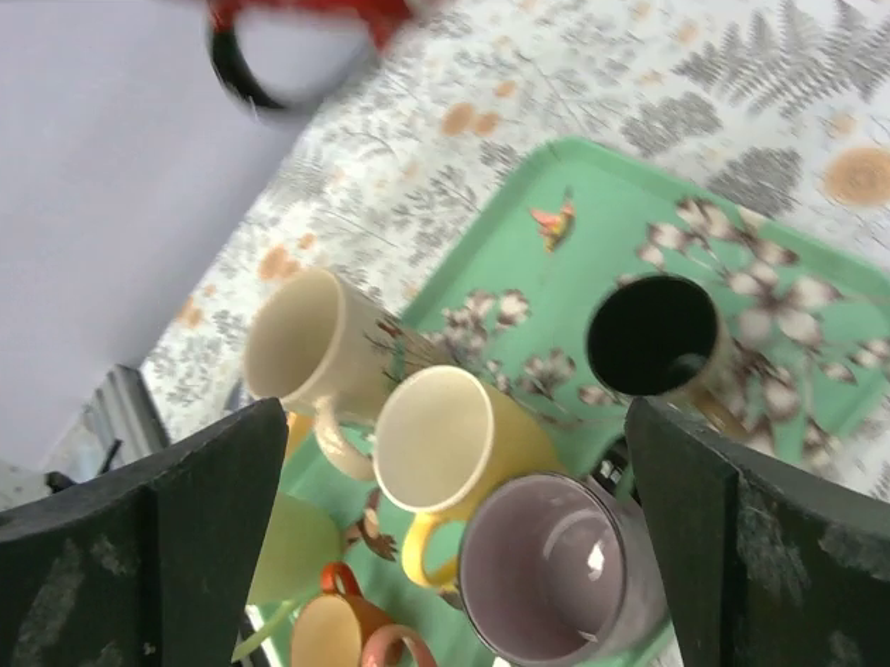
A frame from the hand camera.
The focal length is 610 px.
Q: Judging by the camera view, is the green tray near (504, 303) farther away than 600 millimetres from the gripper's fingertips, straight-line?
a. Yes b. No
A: b. No
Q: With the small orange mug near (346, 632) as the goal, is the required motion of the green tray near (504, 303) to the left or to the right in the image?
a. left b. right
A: a. left
